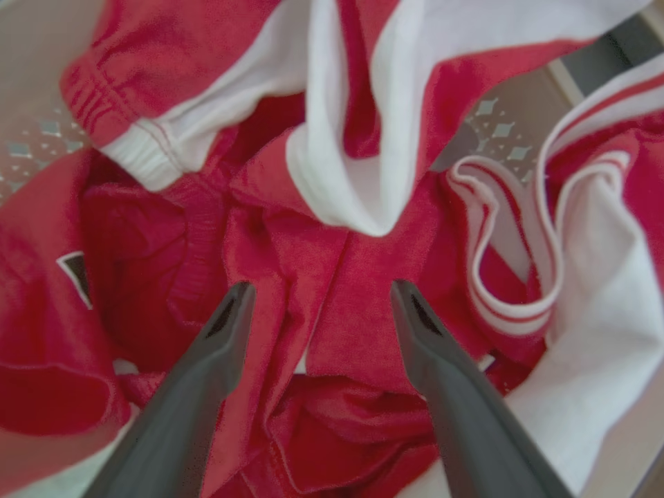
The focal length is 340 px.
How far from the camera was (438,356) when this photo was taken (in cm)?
7.7

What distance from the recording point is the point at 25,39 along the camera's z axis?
10.3 cm

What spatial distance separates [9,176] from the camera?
136 millimetres

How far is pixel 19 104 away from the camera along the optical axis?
4.61 inches

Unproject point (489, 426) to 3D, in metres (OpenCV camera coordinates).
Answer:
(0.029, 0.033, 0.061)

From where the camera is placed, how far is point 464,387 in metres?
0.069

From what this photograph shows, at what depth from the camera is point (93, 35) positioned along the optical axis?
11.8 cm

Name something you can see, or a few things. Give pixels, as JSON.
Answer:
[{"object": "clothing", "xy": [288, 263]}]

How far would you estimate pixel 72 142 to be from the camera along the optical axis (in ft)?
0.488

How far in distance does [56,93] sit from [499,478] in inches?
7.18

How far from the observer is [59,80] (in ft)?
0.397

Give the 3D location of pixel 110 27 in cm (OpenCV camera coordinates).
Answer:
(-7.8, -7.8, 11.4)
